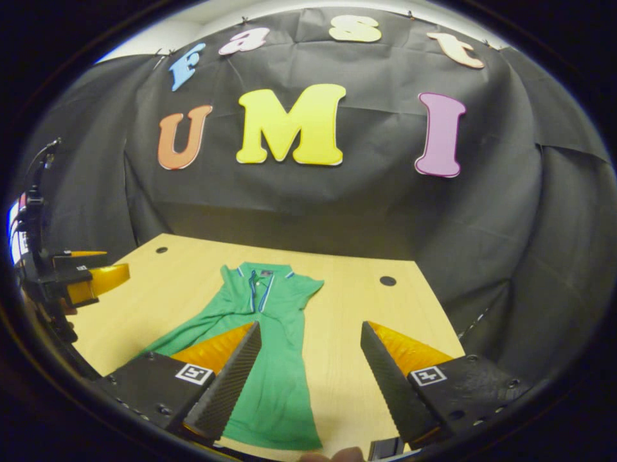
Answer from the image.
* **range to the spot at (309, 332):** 0.38 m
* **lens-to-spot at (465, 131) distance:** 0.43 m
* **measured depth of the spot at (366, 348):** 0.12 m
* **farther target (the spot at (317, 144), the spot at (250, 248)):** The spot at (250, 248)
